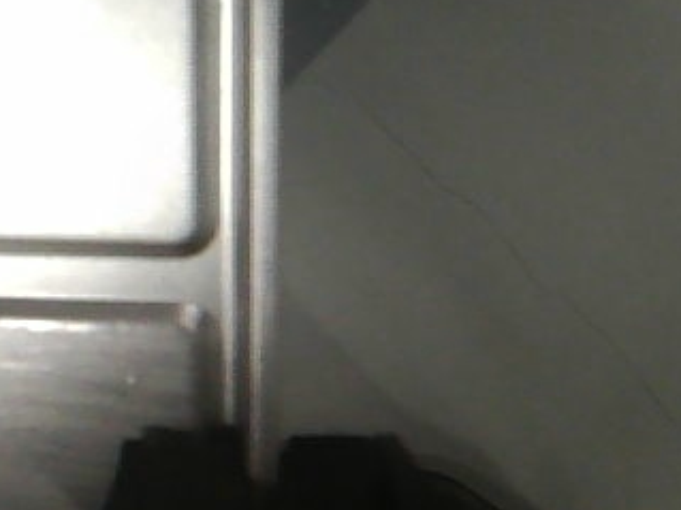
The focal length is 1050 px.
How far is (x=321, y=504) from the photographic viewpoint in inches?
3.86

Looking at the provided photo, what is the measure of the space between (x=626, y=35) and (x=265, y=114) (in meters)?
0.983

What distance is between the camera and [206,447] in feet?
0.339

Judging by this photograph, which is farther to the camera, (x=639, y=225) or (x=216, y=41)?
(x=639, y=225)

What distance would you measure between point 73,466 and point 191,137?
0.129 ft

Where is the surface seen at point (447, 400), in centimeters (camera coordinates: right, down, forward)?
(10.2, 14.0, 103.7)

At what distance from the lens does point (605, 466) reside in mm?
1015

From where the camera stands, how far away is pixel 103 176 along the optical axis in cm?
10.2

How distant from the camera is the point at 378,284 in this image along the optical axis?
1.038 metres

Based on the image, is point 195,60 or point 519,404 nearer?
point 195,60

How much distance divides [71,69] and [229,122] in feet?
0.054

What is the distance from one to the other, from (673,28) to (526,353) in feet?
1.105

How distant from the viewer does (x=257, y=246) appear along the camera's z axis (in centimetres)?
11.1

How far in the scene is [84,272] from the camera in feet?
0.348

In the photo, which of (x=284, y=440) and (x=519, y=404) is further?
(x=519, y=404)

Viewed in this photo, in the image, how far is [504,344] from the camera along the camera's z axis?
1.023m

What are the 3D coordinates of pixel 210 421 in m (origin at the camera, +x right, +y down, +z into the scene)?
(-0.014, 0.018, 0.113)

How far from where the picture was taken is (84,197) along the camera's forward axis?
0.340ft

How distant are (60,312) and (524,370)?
0.944 meters

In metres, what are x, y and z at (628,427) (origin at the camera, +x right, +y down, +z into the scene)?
(0.263, 0.159, 1.007)

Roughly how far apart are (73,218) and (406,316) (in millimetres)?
938
